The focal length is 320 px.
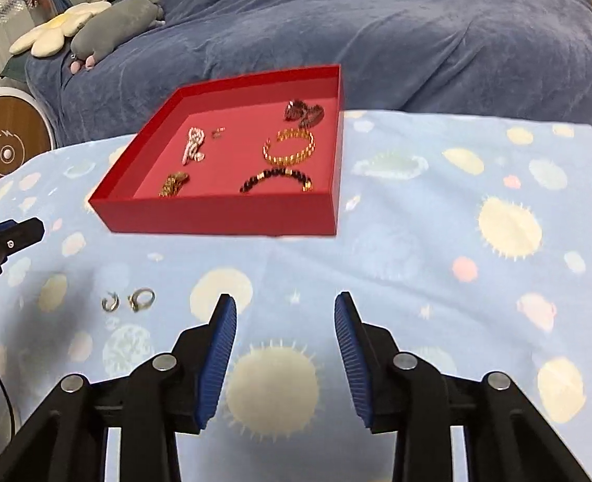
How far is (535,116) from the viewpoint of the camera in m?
0.629

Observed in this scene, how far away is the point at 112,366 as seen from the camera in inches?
8.33

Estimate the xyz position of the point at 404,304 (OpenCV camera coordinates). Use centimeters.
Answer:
(7.6, 4.5, 21.4)

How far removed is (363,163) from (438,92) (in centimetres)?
56.7

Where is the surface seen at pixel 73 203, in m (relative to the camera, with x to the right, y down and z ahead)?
(-0.304, -0.047, 0.363)

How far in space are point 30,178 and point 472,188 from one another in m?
0.667

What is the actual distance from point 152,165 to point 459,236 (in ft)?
1.167

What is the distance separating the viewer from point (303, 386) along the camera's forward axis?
0.190 metres

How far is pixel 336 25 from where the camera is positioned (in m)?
0.674

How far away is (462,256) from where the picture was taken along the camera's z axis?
22.6 centimetres

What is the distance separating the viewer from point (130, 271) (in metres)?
0.272

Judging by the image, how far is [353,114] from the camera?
0.372 metres

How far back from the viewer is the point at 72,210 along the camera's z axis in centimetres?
35.1

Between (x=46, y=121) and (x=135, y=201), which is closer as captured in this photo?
(x=135, y=201)

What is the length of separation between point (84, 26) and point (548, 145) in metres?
1.447

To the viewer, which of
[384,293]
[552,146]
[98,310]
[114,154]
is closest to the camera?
[384,293]

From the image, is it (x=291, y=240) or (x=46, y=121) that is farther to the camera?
(x=46, y=121)

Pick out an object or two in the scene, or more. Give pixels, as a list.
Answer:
- gold hoop earring (140, 299)
